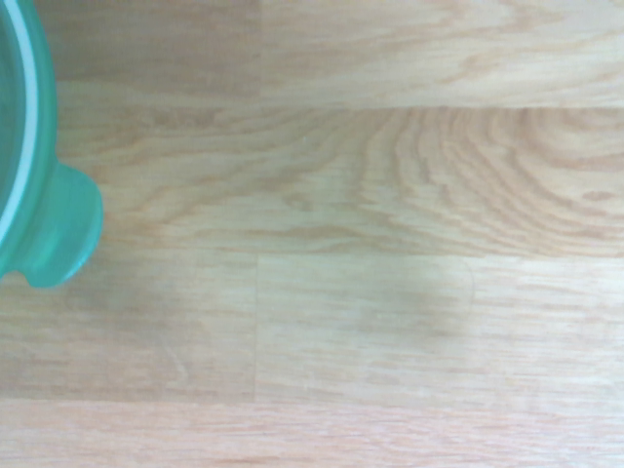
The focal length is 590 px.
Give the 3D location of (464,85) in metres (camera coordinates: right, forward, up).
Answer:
(0.053, 0.207, 0.050)

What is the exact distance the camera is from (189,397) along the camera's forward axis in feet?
0.682

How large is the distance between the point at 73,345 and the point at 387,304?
0.111 meters

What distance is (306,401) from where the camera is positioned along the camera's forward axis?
0.206 m

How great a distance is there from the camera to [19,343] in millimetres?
210

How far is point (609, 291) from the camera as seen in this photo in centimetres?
20.4

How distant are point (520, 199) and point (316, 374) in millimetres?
93

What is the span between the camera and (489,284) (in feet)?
0.674

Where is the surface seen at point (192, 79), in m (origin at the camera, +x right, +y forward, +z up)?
(-0.043, 0.210, 0.053)

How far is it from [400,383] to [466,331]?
2.9 cm

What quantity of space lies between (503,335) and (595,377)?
0.111ft

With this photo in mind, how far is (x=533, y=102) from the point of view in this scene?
206mm

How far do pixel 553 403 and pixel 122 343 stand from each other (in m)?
0.150

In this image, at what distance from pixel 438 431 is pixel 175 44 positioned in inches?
6.44

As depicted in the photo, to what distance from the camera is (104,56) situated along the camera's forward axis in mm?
212

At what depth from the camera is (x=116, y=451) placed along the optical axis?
208mm

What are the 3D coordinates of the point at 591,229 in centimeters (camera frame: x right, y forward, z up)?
(9.5, 20.5, 0.0)

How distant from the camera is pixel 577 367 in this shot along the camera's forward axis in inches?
8.03
